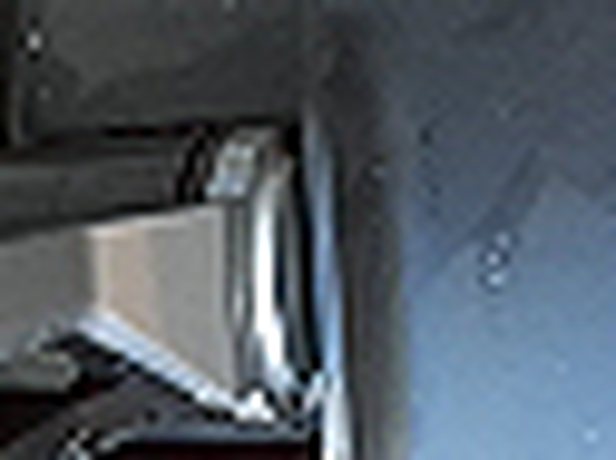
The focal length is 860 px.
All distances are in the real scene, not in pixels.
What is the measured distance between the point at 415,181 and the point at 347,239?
4.3 centimetres

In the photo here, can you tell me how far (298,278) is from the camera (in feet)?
1.22

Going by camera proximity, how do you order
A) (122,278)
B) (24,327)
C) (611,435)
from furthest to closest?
(611,435), (122,278), (24,327)

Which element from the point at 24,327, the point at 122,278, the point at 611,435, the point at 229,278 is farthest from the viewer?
the point at 611,435

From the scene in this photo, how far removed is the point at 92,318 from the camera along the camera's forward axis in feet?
0.85

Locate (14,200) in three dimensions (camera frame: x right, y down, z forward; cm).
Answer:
(-12.9, -1.3, 36.4)

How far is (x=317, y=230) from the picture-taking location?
37.9 cm

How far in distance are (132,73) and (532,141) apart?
0.719 ft

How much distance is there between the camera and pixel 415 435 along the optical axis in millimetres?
405

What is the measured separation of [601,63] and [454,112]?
6.6 cm

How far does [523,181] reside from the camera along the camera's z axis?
39.4 cm

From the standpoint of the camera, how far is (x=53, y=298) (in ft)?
0.77

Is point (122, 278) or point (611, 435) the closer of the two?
point (122, 278)

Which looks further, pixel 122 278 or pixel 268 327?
pixel 268 327

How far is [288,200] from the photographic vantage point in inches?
14.42

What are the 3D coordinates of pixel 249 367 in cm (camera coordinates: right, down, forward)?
(-2.4, 5.3, 33.6)

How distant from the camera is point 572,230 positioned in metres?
0.39

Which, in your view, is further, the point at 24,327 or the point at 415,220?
the point at 415,220

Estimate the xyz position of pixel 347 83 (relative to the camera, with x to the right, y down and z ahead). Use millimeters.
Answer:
(18, -71, 414)

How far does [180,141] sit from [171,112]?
0.10 meters

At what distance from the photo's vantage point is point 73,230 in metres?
0.25

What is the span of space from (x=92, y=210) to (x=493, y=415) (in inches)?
7.87

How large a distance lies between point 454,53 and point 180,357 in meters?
0.20
